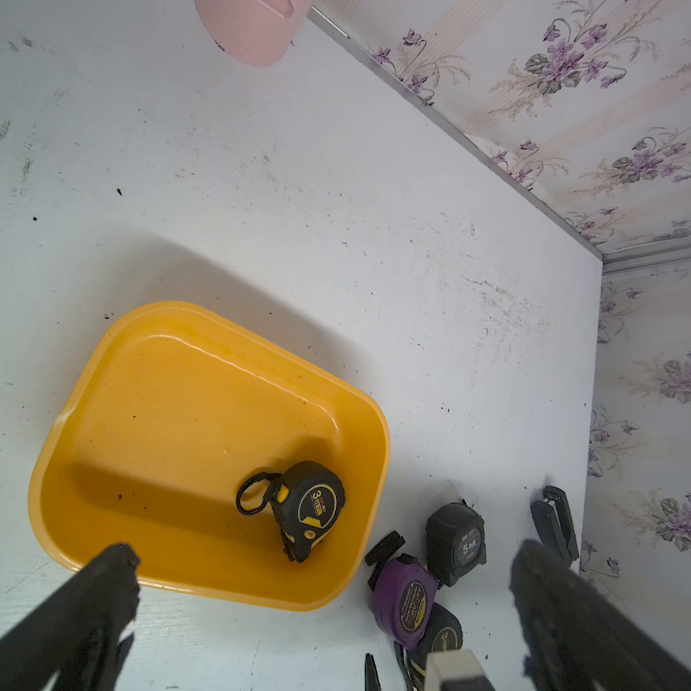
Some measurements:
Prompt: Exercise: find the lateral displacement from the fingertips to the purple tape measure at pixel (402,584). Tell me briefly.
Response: From here, 7.9 centimeters right.

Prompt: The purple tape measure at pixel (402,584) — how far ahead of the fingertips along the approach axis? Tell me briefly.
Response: 18.3 centimeters.

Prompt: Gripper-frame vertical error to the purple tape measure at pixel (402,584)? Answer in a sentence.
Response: Shift 29.4 centimeters down.

